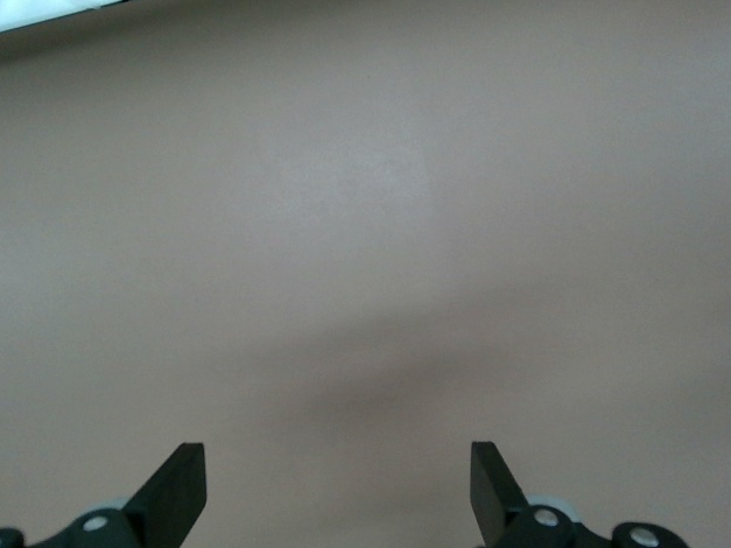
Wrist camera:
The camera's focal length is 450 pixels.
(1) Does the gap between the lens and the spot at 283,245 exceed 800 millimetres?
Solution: No
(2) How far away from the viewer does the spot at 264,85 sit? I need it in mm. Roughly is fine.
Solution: 545 millimetres
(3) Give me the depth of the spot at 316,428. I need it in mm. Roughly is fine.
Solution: 581 millimetres
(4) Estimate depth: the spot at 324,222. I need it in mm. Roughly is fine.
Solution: 559 millimetres
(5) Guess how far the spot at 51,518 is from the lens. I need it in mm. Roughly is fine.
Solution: 592 millimetres
